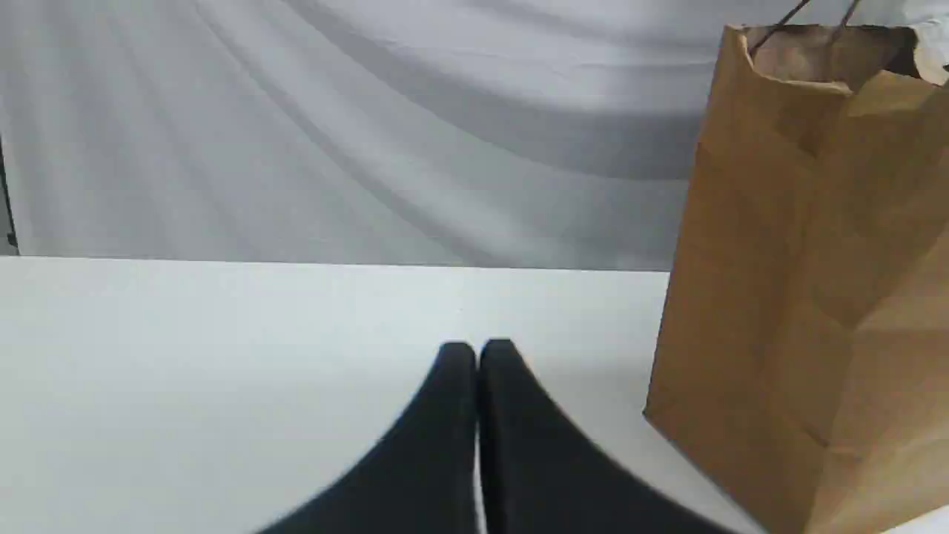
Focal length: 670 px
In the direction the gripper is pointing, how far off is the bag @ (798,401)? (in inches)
7.6
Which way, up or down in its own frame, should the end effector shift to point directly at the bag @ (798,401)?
down
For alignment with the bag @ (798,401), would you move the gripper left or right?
right
